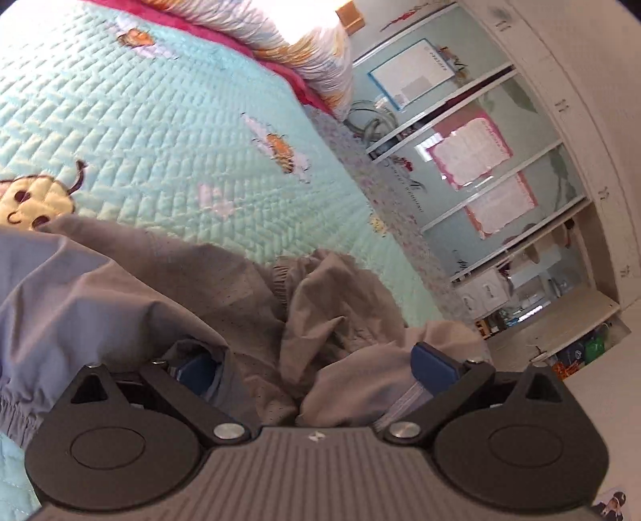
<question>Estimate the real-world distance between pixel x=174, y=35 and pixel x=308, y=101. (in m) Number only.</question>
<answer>0.70</answer>
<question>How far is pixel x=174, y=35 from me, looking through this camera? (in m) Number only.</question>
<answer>0.38</answer>
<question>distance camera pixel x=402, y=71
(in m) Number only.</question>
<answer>1.88</answer>
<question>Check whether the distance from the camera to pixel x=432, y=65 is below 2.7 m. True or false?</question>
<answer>True</answer>
